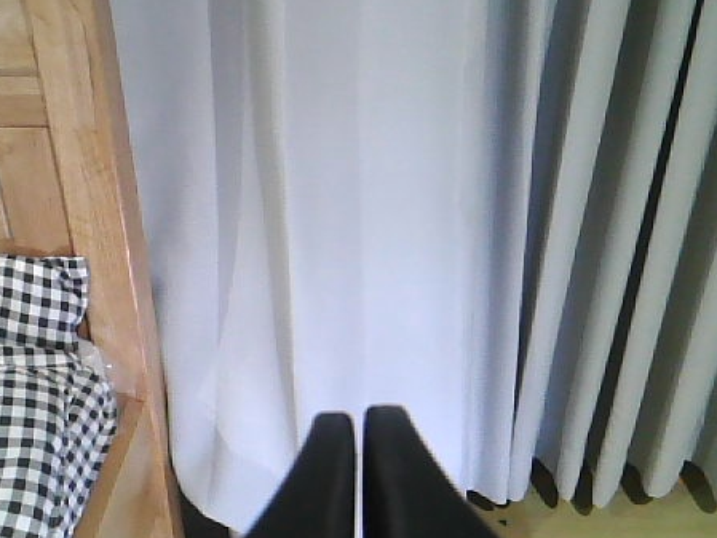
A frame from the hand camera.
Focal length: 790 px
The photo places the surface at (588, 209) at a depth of 112.7 cm.
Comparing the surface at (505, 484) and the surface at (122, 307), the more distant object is the surface at (505, 484).
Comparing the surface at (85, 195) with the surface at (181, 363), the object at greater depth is the surface at (181, 363).
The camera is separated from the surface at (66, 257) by 87.6 cm.
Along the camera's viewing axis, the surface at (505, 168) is 103.7 cm out.
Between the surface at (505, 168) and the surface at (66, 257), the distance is 55.3 cm.
